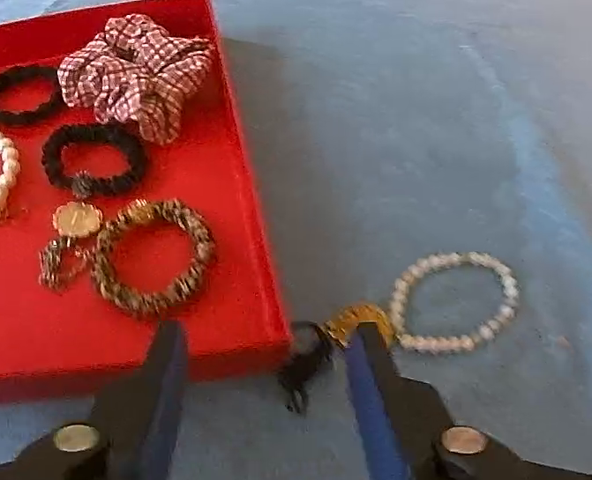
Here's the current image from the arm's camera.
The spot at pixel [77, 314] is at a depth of 9.2 inches.
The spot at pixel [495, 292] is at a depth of 10.0 inches.
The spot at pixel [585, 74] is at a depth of 13.8 inches.
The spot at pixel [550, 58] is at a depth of 14.0 inches.
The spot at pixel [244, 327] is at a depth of 9.3 inches.
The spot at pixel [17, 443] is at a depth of 7.8 inches.
